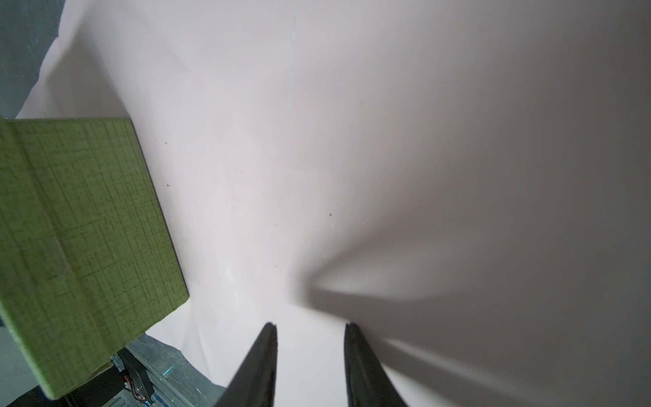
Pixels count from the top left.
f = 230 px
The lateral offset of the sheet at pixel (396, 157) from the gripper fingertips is 2.5 cm right.
